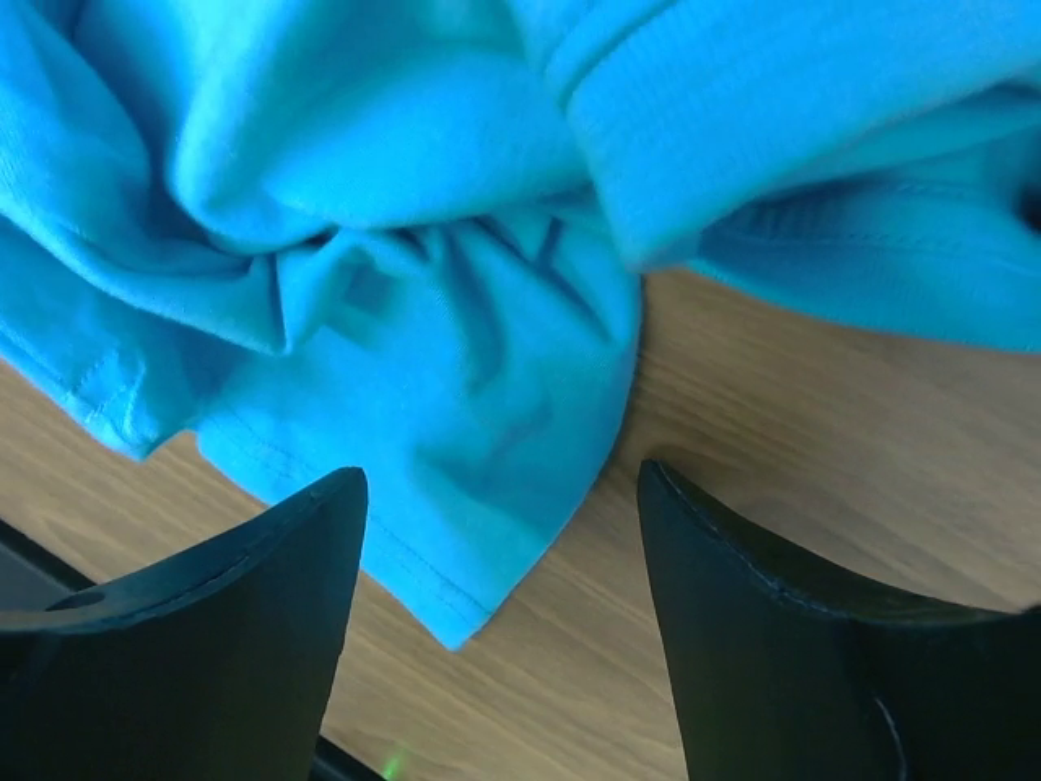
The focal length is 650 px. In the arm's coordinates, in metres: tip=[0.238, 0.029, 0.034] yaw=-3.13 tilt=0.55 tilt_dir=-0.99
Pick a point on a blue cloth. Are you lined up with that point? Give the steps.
Blue cloth: pixel (316, 235)
Going straight down, the gripper lands at: (507, 469)
Error right in the picture ≈ -0.028 m
Error up in the picture ≈ 0.057 m
Picture right, in the arm's axes = (cos(yaw), sin(yaw)) = (cos(-3.13), sin(-3.13)) = (-1.000, -0.012)
Picture up, in the arm's axes = (-sin(yaw), cos(yaw)) = (0.012, -1.000)
Move = error right × picture right + error up × picture up = -0.028 × (-1.000, -0.012) + 0.057 × (0.012, -1.000) = (0.029, -0.057) m
Goal = tip + move = (0.238, 0.029) + (0.029, -0.057) = (0.267, -0.028) m
Length of the move = √(0.029² + (-0.057)²) = 0.064 m
Lined up (within 0.02 m)? 0.064 ≥ 0.02, so no
